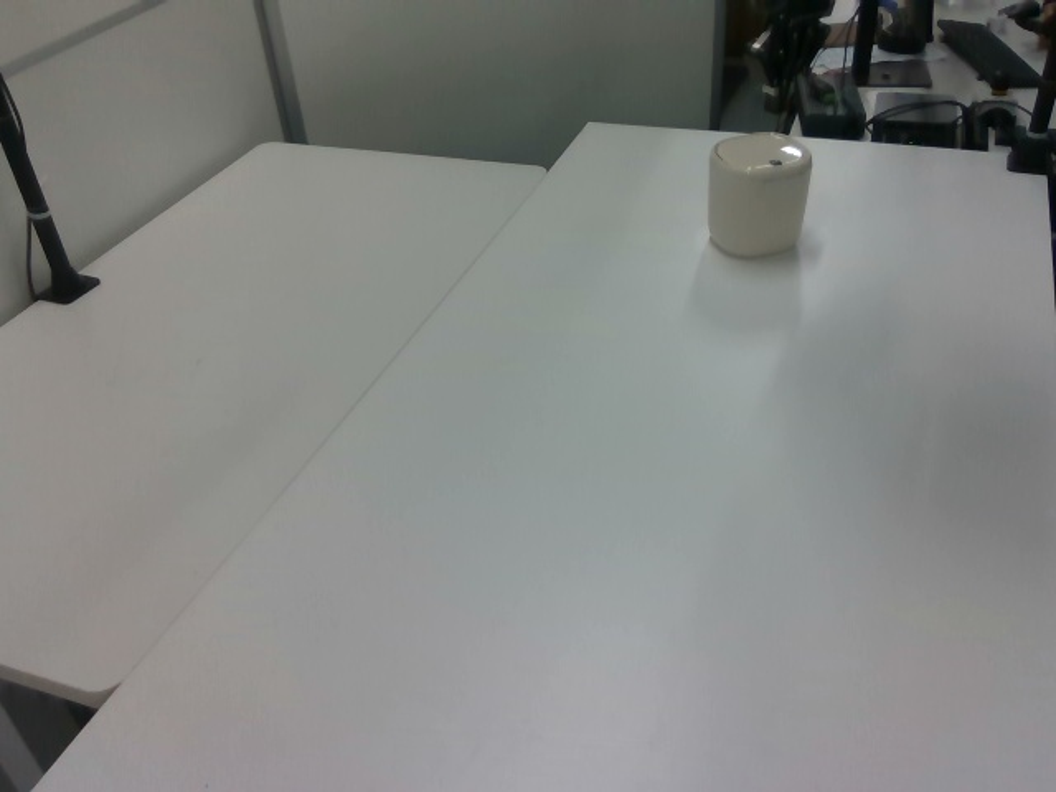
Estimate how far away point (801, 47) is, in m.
1.145
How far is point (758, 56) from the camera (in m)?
1.114
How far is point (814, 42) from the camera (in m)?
1.169
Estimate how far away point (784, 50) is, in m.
1.135
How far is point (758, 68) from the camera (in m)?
1.137
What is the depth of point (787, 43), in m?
1.127
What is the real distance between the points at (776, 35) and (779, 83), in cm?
6.6
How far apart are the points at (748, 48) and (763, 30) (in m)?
0.025
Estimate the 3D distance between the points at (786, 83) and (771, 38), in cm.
7.9
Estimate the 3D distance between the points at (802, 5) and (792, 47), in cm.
5.5
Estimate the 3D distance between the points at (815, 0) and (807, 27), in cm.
5.0
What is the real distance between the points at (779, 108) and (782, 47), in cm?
8.1
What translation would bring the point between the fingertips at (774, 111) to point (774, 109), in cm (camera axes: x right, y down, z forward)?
-0.3, 0.2, -1.3
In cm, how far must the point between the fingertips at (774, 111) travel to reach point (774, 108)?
1.5
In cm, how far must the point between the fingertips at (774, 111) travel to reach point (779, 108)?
1.5
